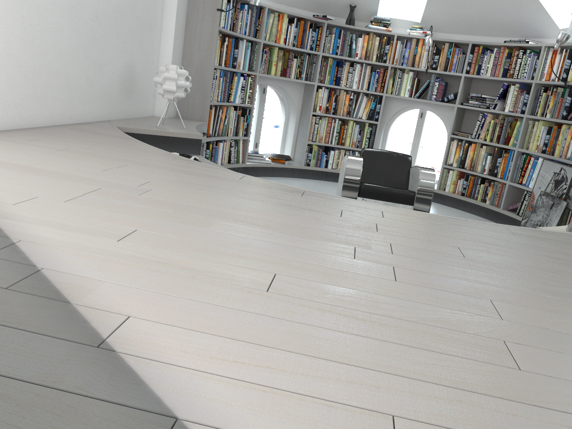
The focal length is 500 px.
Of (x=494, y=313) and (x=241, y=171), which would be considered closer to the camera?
(x=494, y=313)

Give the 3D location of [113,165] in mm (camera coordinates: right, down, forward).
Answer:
(-844, -167, 2426)

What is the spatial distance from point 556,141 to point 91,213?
16.5 ft

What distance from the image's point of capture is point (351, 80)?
662 centimetres

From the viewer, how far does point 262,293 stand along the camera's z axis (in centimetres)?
124

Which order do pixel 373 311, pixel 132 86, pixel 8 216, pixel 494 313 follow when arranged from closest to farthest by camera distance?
pixel 373 311 < pixel 494 313 < pixel 8 216 < pixel 132 86

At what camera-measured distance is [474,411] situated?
0.89 meters

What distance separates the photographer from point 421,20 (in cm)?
646

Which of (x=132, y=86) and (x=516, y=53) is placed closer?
(x=132, y=86)

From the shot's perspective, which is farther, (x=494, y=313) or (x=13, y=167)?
(x=13, y=167)

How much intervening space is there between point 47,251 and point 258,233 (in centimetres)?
68

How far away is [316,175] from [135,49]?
315 centimetres

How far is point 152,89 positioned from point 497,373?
4422 millimetres

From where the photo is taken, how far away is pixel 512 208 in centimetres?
571

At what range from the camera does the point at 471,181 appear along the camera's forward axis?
6192mm

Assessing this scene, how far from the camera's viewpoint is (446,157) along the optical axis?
6.39 metres

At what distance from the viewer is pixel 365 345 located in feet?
3.48

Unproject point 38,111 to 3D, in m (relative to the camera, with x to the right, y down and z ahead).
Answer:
(-1.59, -0.56, 3.19)

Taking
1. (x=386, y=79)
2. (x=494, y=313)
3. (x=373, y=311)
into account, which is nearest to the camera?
(x=373, y=311)

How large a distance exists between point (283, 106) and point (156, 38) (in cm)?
1208

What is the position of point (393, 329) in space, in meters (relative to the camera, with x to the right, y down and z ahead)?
(0.25, 0.30, 1.16)

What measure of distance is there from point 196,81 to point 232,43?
0.69m

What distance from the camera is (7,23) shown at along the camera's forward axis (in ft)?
9.13
